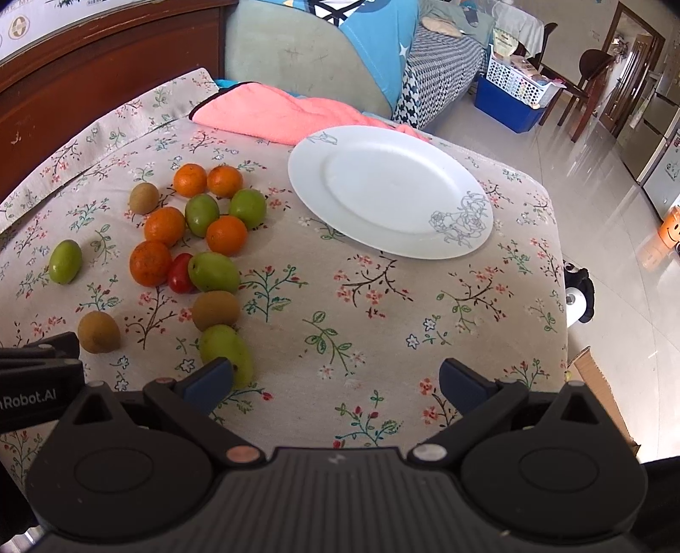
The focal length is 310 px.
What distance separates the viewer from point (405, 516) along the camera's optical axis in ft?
0.13

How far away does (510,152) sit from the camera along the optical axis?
1.24m

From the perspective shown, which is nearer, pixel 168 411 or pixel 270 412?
pixel 168 411

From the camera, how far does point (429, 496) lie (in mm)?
43

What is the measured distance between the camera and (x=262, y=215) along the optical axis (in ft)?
0.77

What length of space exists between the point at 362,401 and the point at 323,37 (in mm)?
476

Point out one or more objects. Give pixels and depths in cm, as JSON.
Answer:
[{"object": "white plate", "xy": [389, 191], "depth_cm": 29.5}, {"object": "flowered tablecloth", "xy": [383, 324], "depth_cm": 21.1}, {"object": "fruits", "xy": [226, 236], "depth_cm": 20.8}]

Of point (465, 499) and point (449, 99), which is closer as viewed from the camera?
point (465, 499)

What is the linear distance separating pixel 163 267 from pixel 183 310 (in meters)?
0.03

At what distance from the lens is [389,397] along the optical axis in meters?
0.18

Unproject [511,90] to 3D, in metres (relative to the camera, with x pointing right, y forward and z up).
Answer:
(0.919, 1.306, 1.004)

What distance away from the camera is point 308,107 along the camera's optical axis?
356mm

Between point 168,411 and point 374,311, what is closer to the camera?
point 168,411

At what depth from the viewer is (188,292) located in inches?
7.67

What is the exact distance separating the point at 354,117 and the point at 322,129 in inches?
2.39

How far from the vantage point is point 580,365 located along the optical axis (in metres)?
0.54

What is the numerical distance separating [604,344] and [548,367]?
760 mm

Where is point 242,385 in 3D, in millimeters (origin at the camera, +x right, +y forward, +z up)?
(-54, 161, -60)
